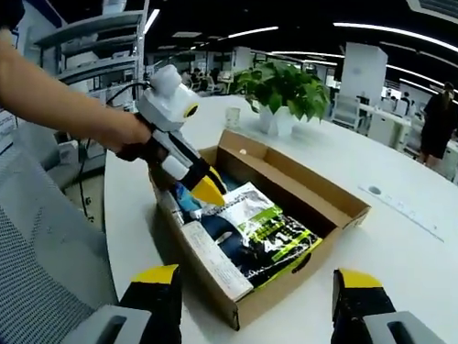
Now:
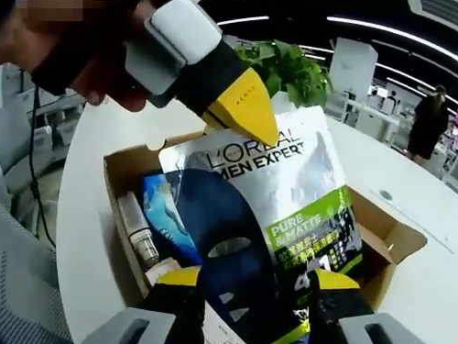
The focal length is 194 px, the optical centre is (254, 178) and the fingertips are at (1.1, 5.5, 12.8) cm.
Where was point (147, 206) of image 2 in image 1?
[179, 198]
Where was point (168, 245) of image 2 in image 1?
[191, 219]
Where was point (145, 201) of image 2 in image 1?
[178, 195]
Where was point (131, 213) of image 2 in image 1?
[170, 201]
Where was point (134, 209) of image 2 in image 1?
[171, 200]
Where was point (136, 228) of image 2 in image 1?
[173, 210]
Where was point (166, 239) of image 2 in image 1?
[190, 217]
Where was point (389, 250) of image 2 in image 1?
[346, 220]
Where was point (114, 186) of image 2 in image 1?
[156, 185]
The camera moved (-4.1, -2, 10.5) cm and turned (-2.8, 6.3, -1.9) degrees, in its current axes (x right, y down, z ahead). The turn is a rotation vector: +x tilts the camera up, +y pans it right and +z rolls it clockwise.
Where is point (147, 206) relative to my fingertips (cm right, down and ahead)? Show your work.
In image 1: (179, 198)
Lens distortion: too large to triangulate
Depth ≈ 21.4 cm
Right of the camera ≈ -13.5 cm
Down from the camera ≈ 3.6 cm
From the fingertips = (right, down, depth) − fingertips = (-13.5, 3.6, 21.4) − (1.1, 5.5, 12.8) = (-14.6, -1.9, 8.6) cm
Would closing now pinch that exact spot? no
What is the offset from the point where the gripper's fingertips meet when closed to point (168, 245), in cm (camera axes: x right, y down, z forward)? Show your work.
In image 1: (191, 219)
Lens distortion: too large to triangulate
Depth ≈ 17.4 cm
Right of the camera ≈ -8.8 cm
Down from the camera ≈ 6.8 cm
From the fingertips = (right, down, depth) − fingertips = (-8.8, 6.8, 17.4) − (1.1, 5.5, 12.8) = (-9.9, 1.3, 4.6) cm
Would closing now pinch that exact spot? no
